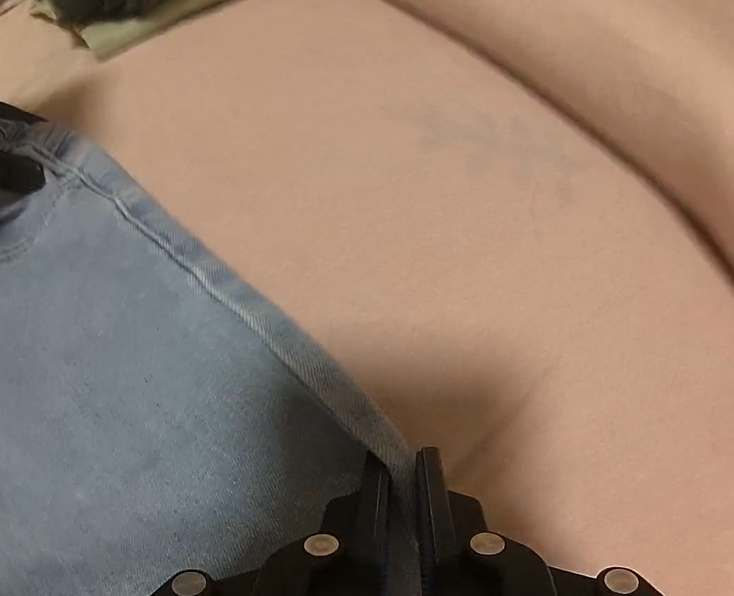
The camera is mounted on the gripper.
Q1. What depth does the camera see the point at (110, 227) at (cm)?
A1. Approximately 13.1 cm.

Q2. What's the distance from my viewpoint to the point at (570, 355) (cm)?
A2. Approximately 15.3 cm.

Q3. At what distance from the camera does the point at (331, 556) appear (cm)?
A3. Approximately 6.3 cm.

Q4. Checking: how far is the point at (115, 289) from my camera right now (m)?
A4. Approximately 0.123 m.

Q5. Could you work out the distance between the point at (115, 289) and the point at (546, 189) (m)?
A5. Approximately 0.177 m.

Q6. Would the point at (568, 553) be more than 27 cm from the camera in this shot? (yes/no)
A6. No.

